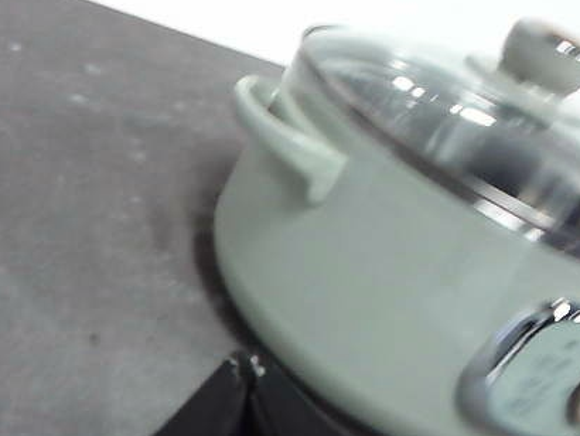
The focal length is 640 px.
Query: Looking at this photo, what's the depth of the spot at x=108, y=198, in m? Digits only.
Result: 0.406
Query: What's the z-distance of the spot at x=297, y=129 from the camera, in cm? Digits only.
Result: 30.2
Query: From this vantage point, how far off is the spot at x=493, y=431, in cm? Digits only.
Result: 29.6
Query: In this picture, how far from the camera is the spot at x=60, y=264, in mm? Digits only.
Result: 333
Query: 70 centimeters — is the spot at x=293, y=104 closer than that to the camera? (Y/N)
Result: Y
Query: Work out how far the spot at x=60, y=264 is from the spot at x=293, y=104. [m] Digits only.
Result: 0.148
